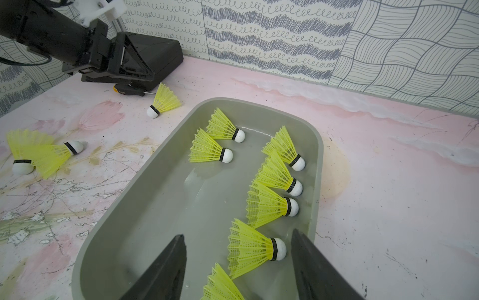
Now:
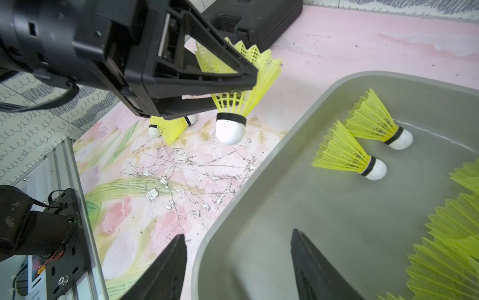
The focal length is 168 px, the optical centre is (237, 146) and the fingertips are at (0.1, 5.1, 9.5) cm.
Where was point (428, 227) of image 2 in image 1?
[253, 180]
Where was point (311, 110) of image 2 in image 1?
[181, 122]
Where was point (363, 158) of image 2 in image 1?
[218, 149]
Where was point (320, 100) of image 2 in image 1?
[187, 116]
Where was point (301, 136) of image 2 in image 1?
[177, 141]
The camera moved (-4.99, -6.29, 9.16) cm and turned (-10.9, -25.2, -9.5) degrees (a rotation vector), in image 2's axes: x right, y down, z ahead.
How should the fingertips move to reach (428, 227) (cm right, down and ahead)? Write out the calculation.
Same point in image 1: (253, 180)
Lens distortion: small
Corrected for the turn = (253, 180) rotated by (10.9, 25.2, 9.5) degrees = (331, 159)
Disparity in x = 331 - 428 = -97 px
Pixels from centre = 331 - 237 = 94 px
Depth = (focal length × move right - pixels from centre × move ahead) / disparity = (168 × (-4.99) - 94 × 9.16) / (-97) = (-838.32 - 861.04) / (-97) = -1699.36 / (-97) = 17.5 cm
Right of the camera ≈ 20.1 cm
Down from the camera ≈ 7.9 cm
Offset = (right, down, depth) - fingertips = (20.1, 7.9, 17.5) - (0.1, 5.1, 9.5) = (20.0, 2.8, 8.0) cm
Would closing now pinch that exact spot? no
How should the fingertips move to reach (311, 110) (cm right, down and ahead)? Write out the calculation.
Same point in image 1: (181, 122)
Lens distortion: small
Corrected for the turn = (181, 122) rotated by (10.9, 25.2, 9.5) degrees = (263, 86)
Disparity in x = 263 - 311 = -48 px
Pixels from centre = 263 - 237 = 26 px
Depth = (focal length × move right - pixels from centre × move ahead) / disparity = (168 × (-4.99) - 26 × 9.16) / (-48) = (-838.32 - 238.16) / (-48) = -1076.48 / (-48) = 22.4 cm
Right of the camera ≈ 9.9 cm
Down from the camera ≈ -4.6 cm
Offset = (right, down, depth) - fingertips = (9.9, -4.6, 22.4) - (0.1, 5.1, 9.5) = (9.8, -9.7, 12.9) cm
Would closing now pinch that exact spot? no
